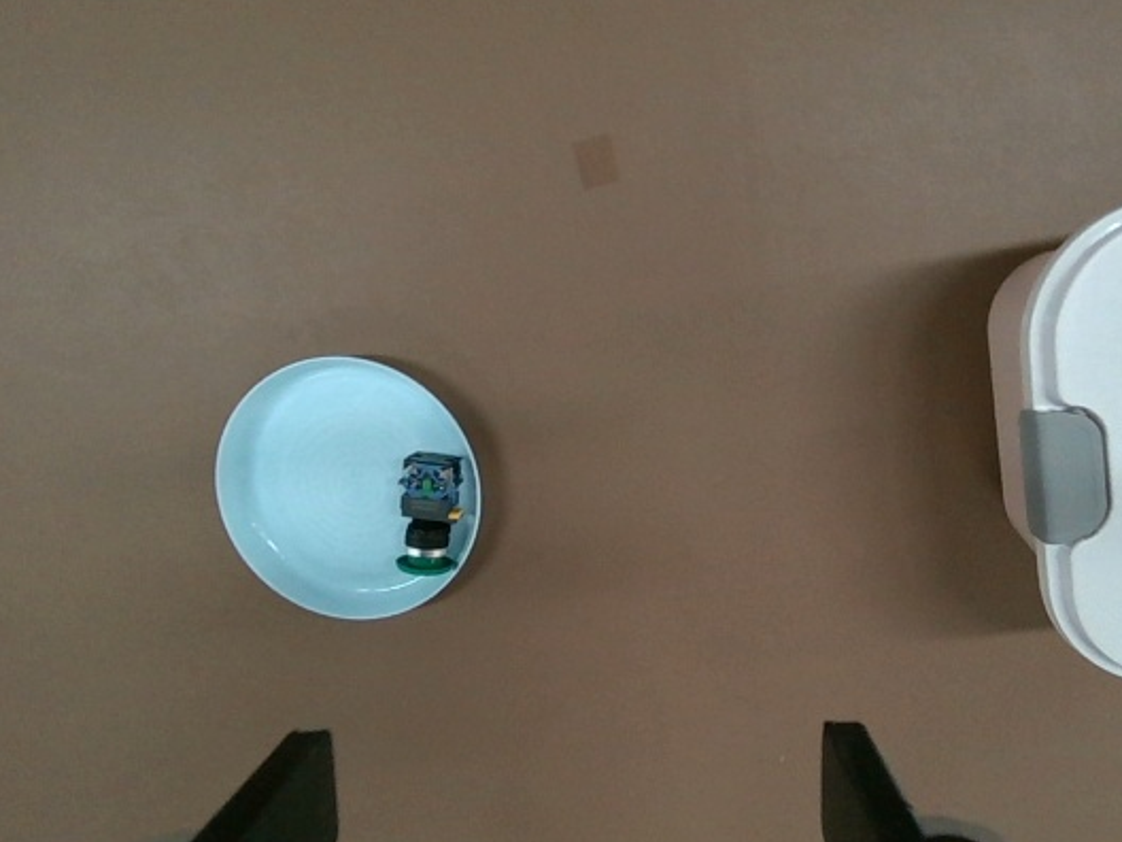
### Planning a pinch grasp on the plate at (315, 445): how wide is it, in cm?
18.1 cm.

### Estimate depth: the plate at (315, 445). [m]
0.566 m.

